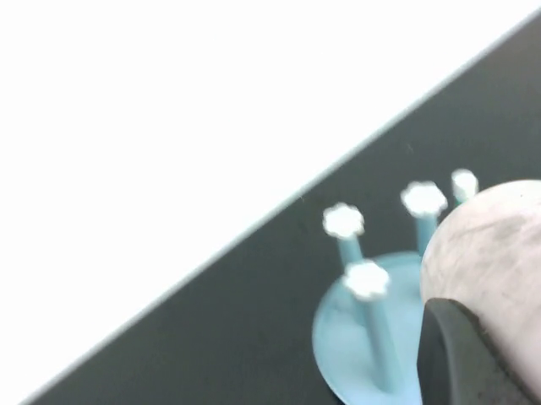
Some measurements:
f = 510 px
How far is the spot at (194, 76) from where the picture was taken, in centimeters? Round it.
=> ~55 cm
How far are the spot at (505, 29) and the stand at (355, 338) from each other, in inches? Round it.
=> ~27 in
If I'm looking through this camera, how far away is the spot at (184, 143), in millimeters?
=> ~568 mm
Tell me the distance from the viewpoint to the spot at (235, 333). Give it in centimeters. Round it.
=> ~56 cm
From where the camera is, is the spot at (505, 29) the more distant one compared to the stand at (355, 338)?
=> yes
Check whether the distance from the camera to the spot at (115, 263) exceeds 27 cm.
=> yes
